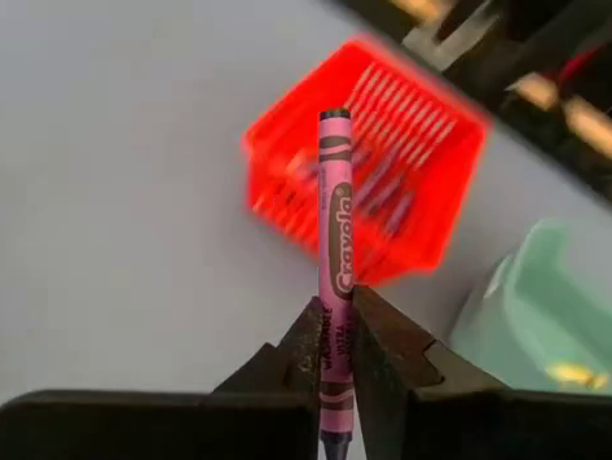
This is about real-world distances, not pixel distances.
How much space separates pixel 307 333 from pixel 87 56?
278 millimetres

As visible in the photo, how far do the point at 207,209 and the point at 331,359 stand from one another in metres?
0.17

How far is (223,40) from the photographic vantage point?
0.33m

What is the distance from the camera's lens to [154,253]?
213mm

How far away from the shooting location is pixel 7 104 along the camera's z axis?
0.23m

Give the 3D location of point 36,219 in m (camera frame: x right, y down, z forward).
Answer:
(-0.134, -0.005, 0.199)

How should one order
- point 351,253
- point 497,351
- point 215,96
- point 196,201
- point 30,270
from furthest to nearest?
point 215,96 > point 196,201 > point 497,351 > point 30,270 > point 351,253

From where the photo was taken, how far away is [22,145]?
0.22m

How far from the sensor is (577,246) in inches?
13.85

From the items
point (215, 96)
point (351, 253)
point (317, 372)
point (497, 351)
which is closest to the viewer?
point (317, 372)

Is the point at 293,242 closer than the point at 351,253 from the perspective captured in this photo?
No

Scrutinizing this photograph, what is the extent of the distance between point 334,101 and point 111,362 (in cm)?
23.5

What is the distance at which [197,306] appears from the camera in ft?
0.68

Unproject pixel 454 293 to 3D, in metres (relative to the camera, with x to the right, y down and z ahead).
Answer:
(0.095, 0.041, 0.275)

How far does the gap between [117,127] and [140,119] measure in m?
0.02

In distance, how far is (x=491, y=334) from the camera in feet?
0.69

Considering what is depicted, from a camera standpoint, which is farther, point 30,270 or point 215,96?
point 215,96

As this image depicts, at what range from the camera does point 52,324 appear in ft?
0.58

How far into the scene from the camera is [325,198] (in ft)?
0.35

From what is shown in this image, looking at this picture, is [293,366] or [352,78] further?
[352,78]

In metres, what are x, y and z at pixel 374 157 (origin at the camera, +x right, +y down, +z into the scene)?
(0.050, -0.054, 0.317)

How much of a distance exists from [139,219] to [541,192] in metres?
0.33

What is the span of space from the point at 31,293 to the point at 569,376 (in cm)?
29.9
